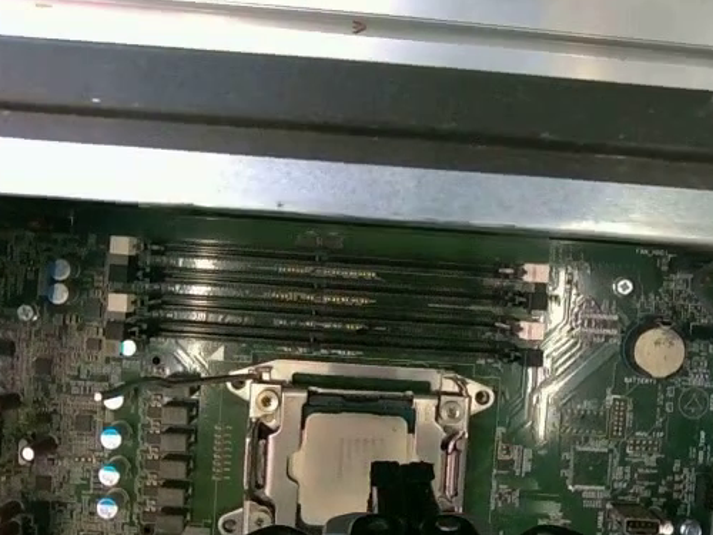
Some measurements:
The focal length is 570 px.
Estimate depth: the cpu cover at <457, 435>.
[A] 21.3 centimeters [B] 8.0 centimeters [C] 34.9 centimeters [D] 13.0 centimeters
[A] 21.3 centimeters
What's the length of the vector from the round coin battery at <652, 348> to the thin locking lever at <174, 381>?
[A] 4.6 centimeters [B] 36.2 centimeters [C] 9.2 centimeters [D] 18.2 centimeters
[D] 18.2 centimeters
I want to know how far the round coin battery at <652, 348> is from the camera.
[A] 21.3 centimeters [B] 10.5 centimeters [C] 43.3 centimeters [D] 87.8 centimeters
[A] 21.3 centimeters
